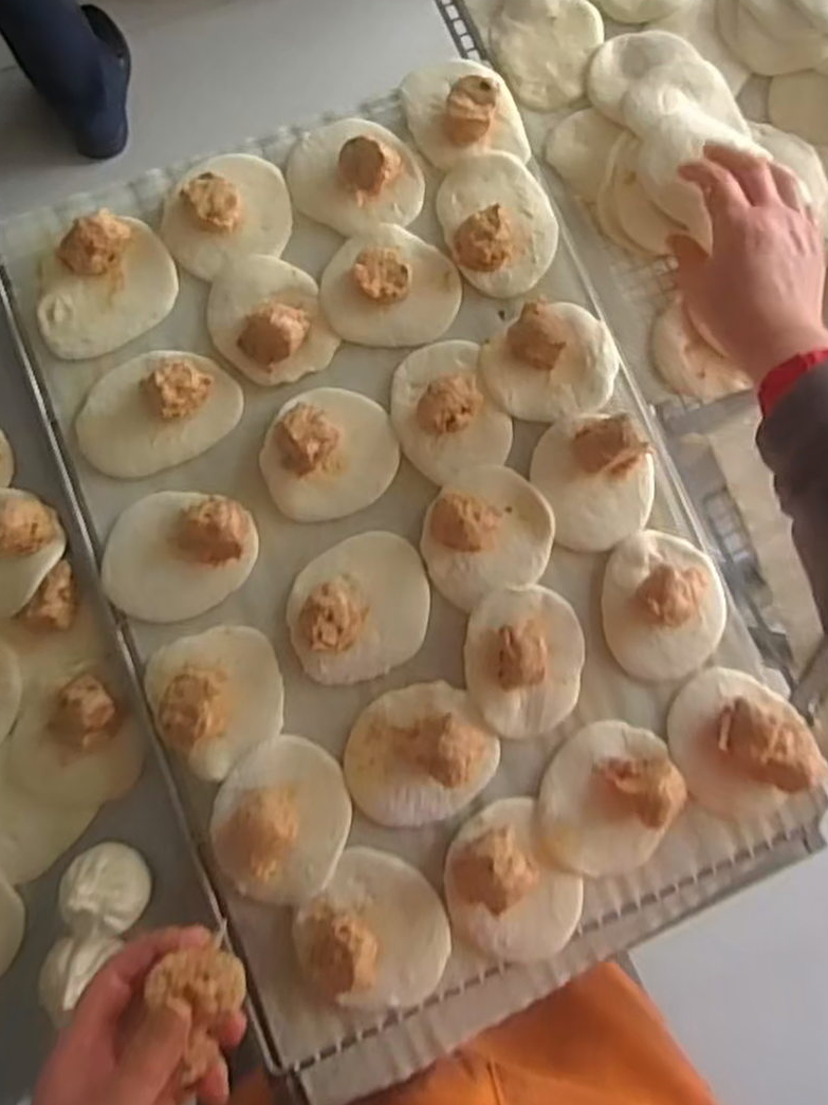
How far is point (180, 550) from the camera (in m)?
0.529
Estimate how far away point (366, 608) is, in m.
0.528
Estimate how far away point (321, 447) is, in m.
0.543
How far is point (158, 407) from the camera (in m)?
0.543
